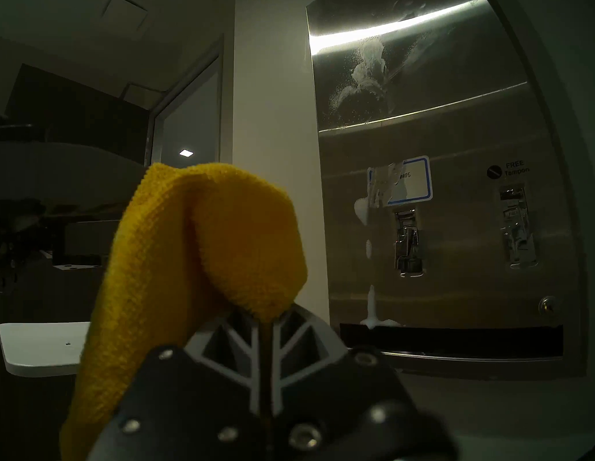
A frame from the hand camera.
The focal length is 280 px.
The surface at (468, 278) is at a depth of 32.0 cm.
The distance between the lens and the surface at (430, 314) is 34.1 cm.
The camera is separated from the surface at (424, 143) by 36.6 cm.
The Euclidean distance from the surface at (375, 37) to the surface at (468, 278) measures 38.7 cm.
